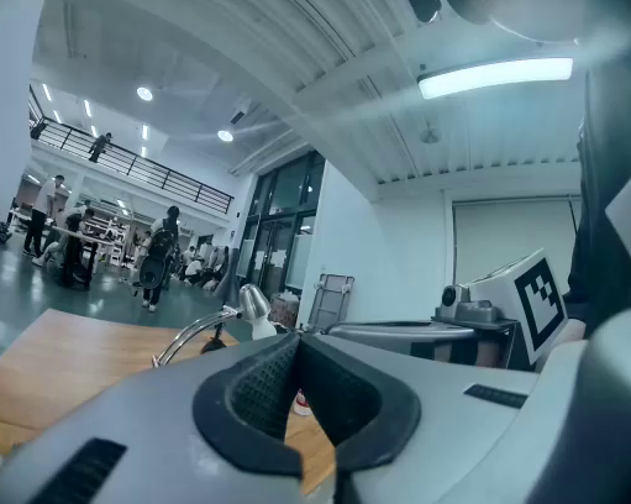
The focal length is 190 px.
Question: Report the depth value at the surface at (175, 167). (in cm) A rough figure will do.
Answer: Roughly 442 cm.

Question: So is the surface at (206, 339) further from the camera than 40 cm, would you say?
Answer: Yep.

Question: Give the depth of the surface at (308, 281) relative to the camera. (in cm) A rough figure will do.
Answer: Roughly 341 cm.

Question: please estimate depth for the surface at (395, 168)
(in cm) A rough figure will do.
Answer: Roughly 249 cm.

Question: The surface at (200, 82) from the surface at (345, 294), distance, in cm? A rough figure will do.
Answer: Roughly 509 cm.

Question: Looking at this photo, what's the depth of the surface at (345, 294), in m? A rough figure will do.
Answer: Roughly 2.90 m.

